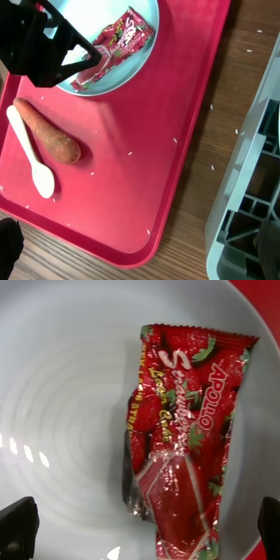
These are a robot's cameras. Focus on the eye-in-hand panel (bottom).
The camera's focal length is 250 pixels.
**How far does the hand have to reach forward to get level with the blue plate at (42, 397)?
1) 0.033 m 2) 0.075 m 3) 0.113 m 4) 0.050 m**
4) 0.050 m

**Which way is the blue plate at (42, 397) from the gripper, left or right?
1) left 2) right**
1) left

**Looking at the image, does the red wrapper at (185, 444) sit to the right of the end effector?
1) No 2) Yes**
2) Yes

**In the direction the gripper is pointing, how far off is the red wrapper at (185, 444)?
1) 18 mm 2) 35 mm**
2) 35 mm

